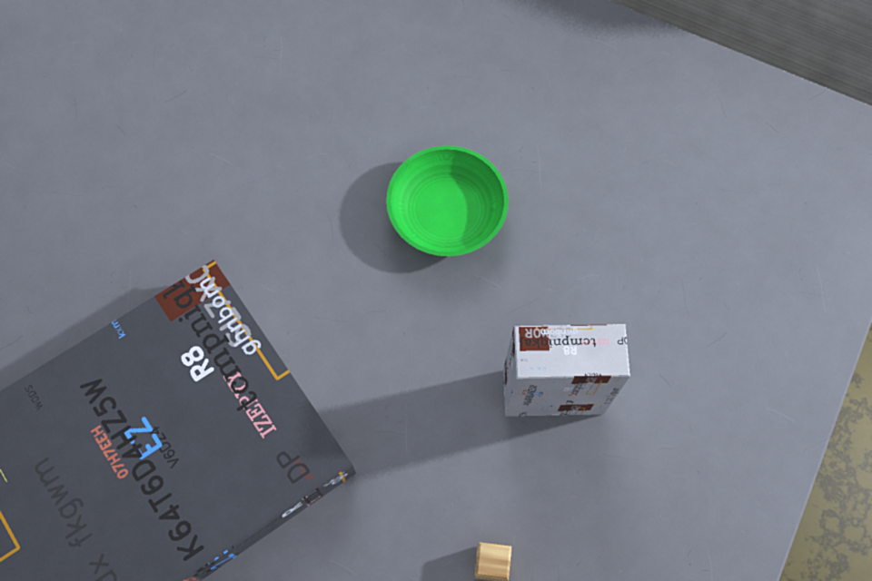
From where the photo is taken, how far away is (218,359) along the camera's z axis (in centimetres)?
65.2

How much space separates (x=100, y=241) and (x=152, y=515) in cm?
20.8

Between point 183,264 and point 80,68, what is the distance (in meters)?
0.185

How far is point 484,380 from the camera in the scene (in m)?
0.678

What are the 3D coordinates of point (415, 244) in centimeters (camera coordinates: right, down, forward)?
(-1.4, -3.2, 69.3)

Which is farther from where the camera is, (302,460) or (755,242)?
(755,242)

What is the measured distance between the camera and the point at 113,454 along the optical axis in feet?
2.068

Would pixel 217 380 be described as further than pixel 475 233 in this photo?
No

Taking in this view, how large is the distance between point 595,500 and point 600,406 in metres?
0.062

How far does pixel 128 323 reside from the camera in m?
0.660

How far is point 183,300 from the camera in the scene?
0.666 meters

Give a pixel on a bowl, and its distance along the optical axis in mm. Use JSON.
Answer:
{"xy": [447, 201], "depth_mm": 720}

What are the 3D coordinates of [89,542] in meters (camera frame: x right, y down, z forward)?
(-0.211, 0.153, 0.612)

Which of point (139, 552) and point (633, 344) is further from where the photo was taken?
point (633, 344)

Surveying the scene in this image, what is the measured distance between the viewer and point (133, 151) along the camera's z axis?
738 mm

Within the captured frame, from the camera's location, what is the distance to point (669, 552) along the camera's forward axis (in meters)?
0.640

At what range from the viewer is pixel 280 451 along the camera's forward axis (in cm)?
63.1

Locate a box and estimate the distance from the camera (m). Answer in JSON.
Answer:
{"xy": [564, 369], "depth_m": 0.582}

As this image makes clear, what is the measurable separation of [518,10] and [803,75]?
0.313m
